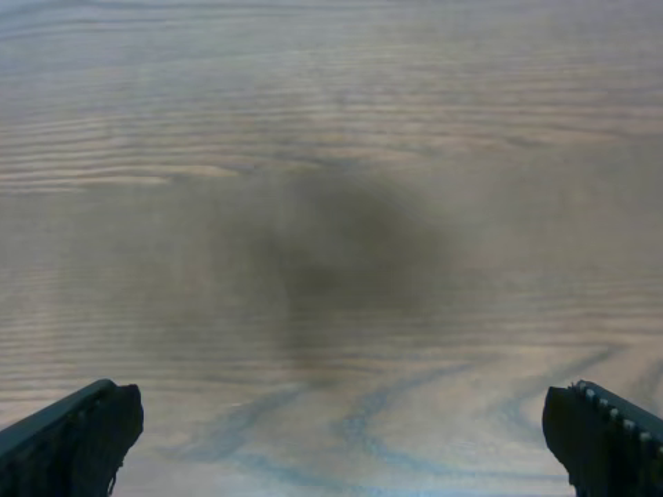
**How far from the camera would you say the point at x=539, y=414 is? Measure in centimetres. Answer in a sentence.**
The point at x=539, y=414 is at a depth of 30.9 centimetres.

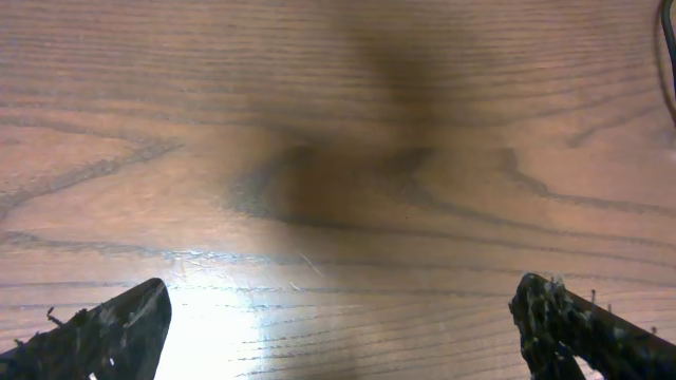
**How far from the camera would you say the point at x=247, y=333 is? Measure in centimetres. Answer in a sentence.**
The point at x=247, y=333 is at a depth of 19.7 centimetres.

